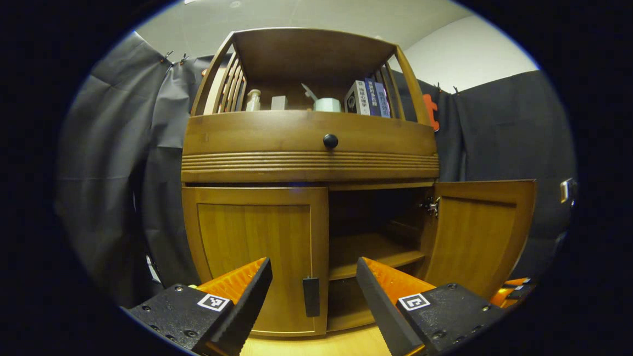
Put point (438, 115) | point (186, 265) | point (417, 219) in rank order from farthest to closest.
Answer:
1. point (438, 115)
2. point (186, 265)
3. point (417, 219)

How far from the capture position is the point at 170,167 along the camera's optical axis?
515 millimetres

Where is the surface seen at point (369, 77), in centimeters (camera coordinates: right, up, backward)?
(23.0, 49.3, -62.1)

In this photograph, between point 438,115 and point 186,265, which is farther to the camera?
point 438,115

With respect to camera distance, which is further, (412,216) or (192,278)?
(192,278)

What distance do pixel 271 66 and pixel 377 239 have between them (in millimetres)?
833

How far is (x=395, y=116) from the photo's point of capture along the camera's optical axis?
0.501m

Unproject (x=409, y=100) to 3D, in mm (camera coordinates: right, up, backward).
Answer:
(452, 428, -696)

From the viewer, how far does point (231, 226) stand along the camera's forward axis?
266 mm

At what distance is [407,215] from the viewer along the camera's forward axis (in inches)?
17.01

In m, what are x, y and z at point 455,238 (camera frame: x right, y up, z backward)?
(0.279, -0.136, -0.250)

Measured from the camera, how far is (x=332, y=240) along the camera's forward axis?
1.753 ft

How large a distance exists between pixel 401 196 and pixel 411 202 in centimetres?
5.4

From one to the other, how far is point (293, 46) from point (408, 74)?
0.408 metres

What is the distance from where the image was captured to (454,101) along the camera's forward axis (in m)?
0.829

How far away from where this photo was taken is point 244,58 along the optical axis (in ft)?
1.614

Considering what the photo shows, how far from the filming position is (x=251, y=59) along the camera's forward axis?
50.3 centimetres

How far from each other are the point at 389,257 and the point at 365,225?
290 millimetres

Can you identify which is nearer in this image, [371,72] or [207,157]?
[207,157]

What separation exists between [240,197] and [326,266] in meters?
0.213

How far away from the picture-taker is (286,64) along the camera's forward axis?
0.561m

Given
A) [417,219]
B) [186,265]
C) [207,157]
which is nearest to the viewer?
[207,157]

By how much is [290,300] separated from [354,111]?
0.657 m
